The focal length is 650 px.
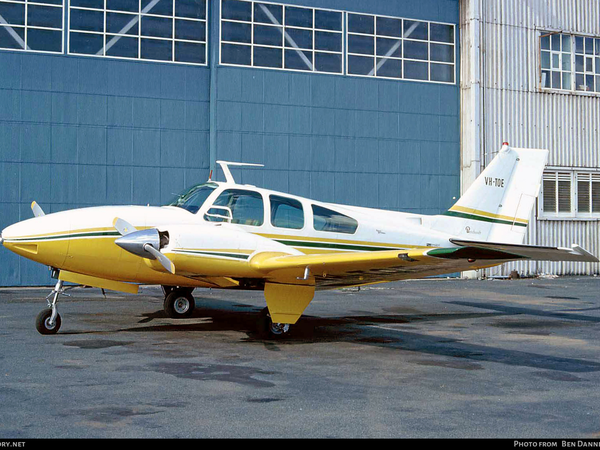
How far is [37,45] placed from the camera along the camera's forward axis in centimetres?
2005

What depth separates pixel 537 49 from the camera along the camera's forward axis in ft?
83.1

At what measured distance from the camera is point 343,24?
76.2 feet

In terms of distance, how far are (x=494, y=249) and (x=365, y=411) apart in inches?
111

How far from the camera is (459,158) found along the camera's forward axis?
2476cm

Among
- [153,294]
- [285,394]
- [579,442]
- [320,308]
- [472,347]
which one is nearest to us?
[579,442]

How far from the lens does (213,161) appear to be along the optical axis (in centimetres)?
2158

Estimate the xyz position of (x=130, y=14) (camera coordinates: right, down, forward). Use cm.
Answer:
(-542, -675, 2082)

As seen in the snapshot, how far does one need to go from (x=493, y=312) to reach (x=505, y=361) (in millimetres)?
5649

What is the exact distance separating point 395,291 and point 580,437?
13.9 meters

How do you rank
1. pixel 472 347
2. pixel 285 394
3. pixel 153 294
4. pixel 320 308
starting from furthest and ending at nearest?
pixel 153 294 → pixel 320 308 → pixel 472 347 → pixel 285 394

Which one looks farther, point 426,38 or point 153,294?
point 426,38

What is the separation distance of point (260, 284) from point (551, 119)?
18.9 meters

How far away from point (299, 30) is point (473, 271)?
10.6 m

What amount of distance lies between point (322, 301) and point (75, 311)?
590 cm

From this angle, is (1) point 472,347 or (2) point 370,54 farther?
(2) point 370,54

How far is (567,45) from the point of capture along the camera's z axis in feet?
85.1

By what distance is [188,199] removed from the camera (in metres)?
10.9

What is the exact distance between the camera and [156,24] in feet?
69.4

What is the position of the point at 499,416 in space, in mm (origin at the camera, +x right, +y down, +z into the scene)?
(1788, 1714, 5849)

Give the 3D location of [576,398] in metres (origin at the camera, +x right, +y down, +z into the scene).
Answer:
(2.77, 1.74, 6.55)

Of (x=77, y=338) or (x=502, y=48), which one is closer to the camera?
(x=77, y=338)

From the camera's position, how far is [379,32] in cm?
2378
